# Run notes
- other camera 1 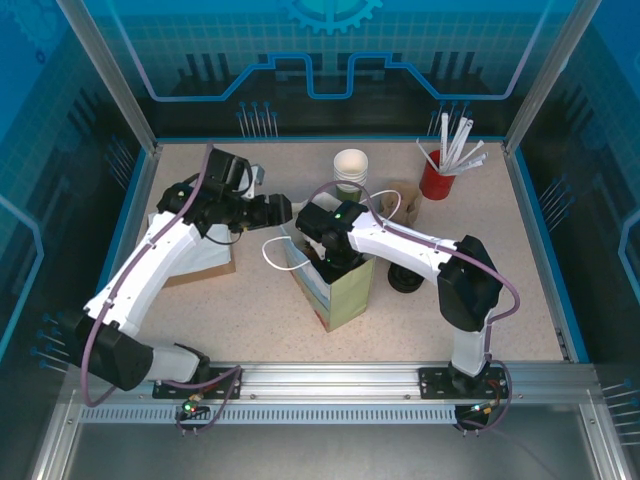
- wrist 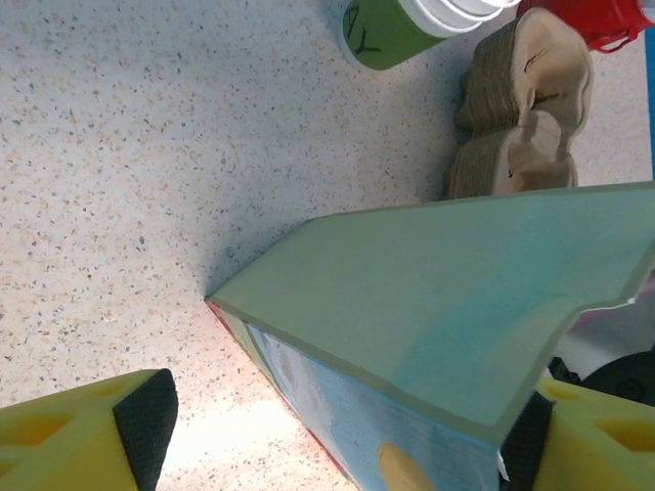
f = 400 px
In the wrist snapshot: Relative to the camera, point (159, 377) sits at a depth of 86 millimetres.
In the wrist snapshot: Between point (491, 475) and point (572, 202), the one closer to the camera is point (491, 475).
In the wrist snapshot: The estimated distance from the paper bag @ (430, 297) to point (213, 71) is 267 millimetres.
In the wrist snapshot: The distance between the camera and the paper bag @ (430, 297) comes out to 127 millimetres.
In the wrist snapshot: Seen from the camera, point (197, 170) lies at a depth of 304 millimetres.
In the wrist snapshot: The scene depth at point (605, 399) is 74 millimetres.
